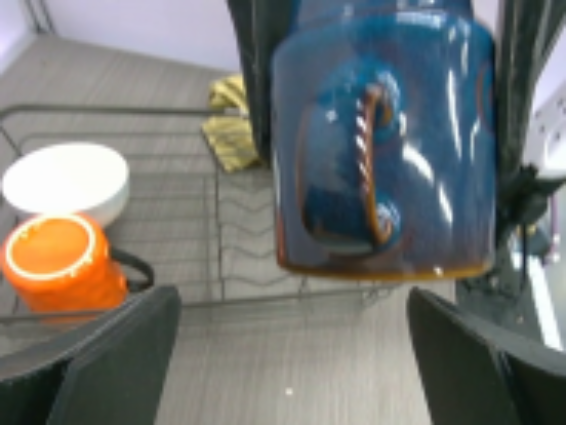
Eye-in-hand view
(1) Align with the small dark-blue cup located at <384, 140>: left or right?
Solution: right
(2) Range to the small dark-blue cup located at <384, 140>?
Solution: 9.1 centimeters
